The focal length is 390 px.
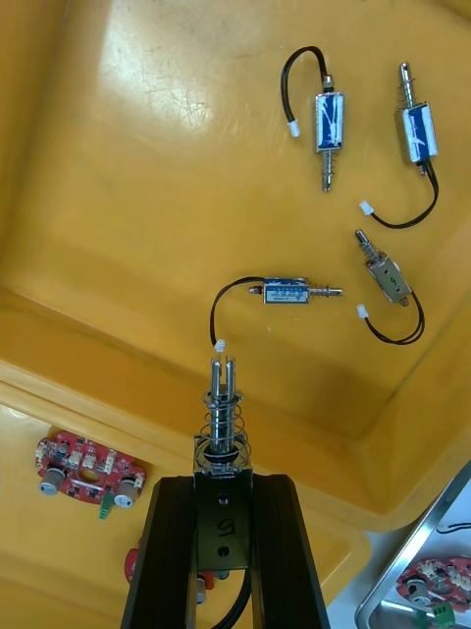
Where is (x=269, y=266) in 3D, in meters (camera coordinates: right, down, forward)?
(0.029, -0.026, 0.260)

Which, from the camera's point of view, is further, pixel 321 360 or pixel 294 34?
pixel 321 360

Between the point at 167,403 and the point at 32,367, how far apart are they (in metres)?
0.085

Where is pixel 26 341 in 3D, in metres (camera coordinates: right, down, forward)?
(-0.126, 0.023, 0.243)

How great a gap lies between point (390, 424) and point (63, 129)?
30.0cm

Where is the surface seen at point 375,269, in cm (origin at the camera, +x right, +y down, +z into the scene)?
(9.3, -2.2, 24.1)

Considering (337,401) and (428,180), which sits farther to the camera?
(337,401)

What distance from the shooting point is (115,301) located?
0.274 meters

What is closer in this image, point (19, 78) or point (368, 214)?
point (19, 78)

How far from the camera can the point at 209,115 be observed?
229 millimetres

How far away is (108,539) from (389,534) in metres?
0.253

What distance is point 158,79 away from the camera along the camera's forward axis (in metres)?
0.223

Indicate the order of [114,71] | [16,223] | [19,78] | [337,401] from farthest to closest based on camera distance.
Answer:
[337,401]
[16,223]
[114,71]
[19,78]

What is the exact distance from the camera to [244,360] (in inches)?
11.28

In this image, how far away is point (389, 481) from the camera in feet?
0.856

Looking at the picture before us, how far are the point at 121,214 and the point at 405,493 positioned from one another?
256mm

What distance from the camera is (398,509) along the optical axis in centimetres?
24.5

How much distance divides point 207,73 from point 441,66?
132 millimetres

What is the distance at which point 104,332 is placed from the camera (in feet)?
0.928

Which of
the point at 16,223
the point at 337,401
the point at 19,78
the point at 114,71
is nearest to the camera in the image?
the point at 19,78

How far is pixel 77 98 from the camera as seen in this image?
228mm

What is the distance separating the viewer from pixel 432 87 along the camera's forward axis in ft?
0.715

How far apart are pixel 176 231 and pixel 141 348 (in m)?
0.091
